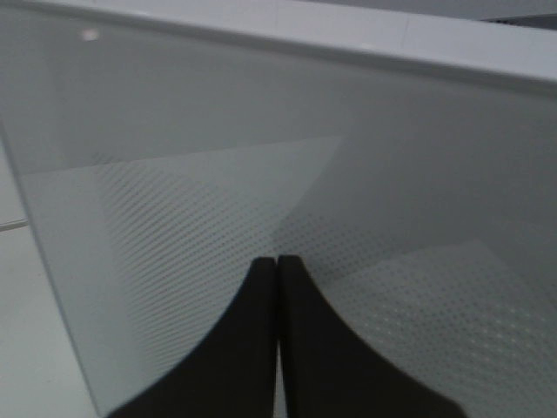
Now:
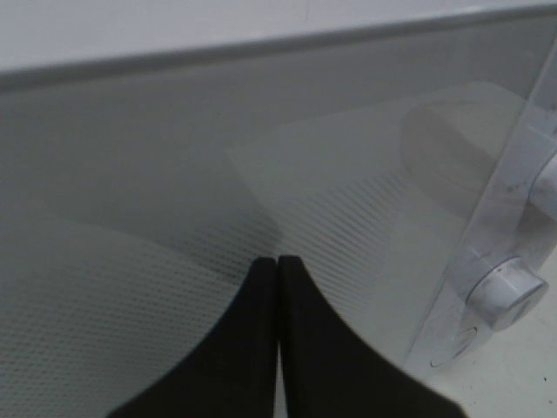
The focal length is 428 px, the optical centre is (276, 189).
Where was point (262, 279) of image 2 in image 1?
on the gripper
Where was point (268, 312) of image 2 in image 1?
on the gripper
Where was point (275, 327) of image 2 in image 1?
on the gripper
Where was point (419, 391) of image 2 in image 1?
on the gripper
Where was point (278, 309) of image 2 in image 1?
on the gripper
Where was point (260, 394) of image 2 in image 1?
on the gripper
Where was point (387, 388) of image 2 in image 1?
on the gripper
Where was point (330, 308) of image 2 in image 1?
on the gripper
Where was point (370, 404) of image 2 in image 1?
on the gripper
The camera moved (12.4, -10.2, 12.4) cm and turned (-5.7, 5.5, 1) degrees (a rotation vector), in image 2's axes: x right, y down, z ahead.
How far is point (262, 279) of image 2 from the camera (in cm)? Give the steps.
In image 1: it moves with the camera, so can't triangulate
Depth by eye: about 10.2 cm
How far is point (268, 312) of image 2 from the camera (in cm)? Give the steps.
In image 1: it moves with the camera, so can't triangulate
Depth by eye: about 9.0 cm
